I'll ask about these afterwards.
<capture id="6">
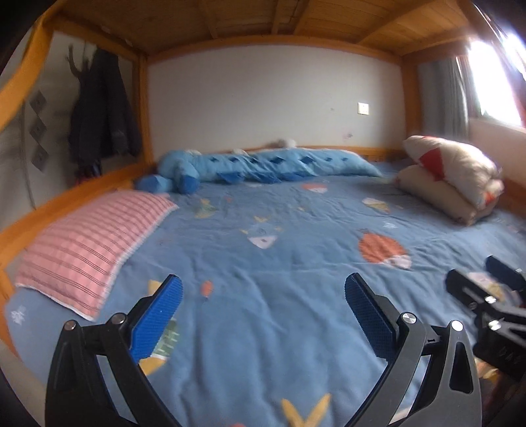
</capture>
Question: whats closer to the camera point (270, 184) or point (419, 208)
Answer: point (419, 208)

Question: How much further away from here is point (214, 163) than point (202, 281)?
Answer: about 720 mm

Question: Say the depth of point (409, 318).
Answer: about 60 mm

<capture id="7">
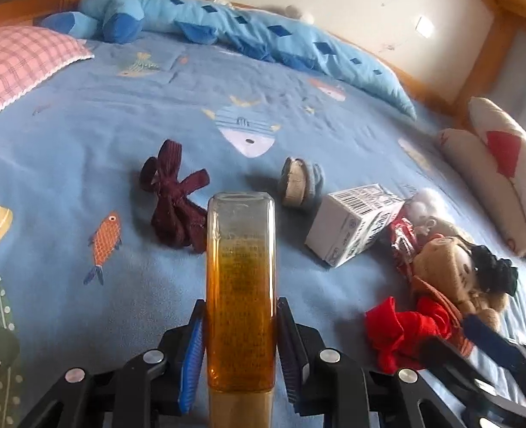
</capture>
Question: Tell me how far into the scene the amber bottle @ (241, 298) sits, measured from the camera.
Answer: about 103 mm

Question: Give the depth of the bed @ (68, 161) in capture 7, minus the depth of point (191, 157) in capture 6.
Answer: -884 mm

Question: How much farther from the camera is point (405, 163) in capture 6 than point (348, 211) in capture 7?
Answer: 1039 mm

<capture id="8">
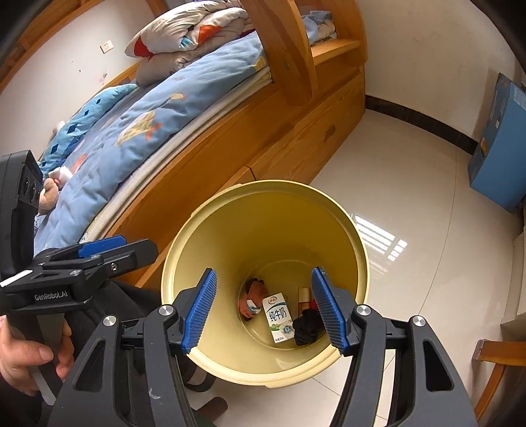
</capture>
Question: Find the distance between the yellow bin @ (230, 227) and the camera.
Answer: about 360 mm

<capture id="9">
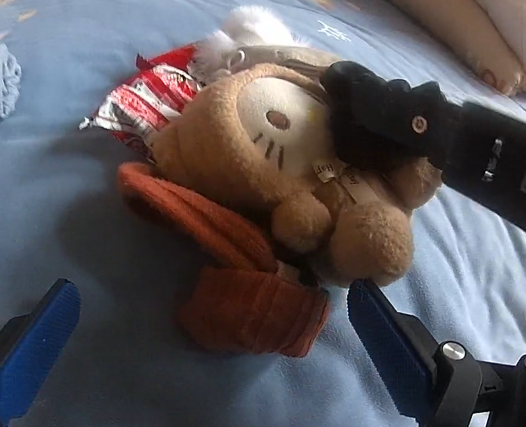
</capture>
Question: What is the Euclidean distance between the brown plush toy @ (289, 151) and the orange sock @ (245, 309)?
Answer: about 60 mm

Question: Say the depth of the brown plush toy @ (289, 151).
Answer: about 126 mm

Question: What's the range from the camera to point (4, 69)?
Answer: about 150 mm

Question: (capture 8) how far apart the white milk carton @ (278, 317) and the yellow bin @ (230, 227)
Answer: about 227 mm

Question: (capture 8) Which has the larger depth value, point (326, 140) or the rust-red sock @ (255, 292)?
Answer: point (326, 140)

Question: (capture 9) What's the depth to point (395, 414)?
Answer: about 133 mm

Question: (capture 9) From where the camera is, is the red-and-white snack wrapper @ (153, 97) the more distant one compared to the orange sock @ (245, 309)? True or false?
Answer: true

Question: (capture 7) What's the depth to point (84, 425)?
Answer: about 40 mm

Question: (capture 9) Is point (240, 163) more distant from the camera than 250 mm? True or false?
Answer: false

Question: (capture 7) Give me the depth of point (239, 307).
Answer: about 102 mm

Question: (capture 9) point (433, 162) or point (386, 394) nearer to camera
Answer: point (433, 162)

